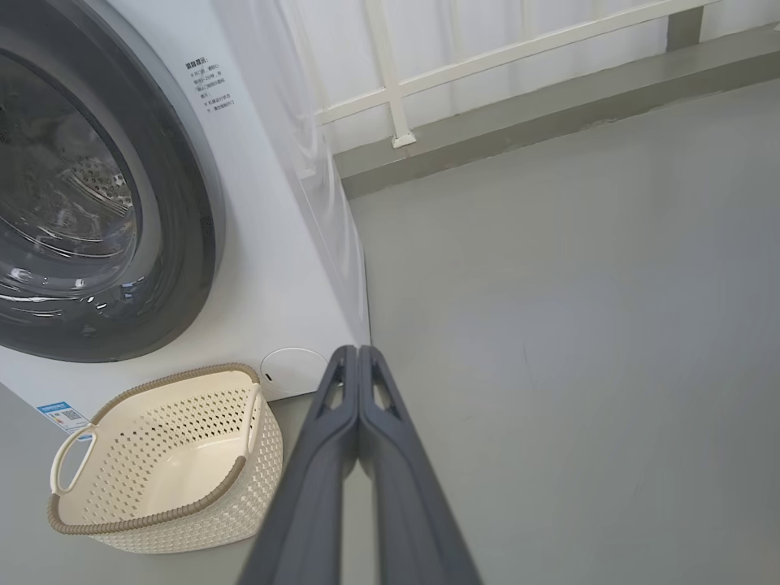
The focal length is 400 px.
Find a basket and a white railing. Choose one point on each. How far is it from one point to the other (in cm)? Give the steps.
Basket: pixel (170, 490), depth ≈ 59.5 cm
White railing: pixel (397, 88), depth ≈ 105.6 cm
Offset in the image plane ≈ 93.7 cm
Depth offset = 105.6 − 59.5 = 46.1 cm
Total distance = √(offset in the image plane² + depth offset²) = √(93.7² + 46.1²) = 104.4 cm
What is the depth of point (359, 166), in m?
1.126
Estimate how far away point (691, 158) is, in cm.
80.1
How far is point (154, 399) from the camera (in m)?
0.600
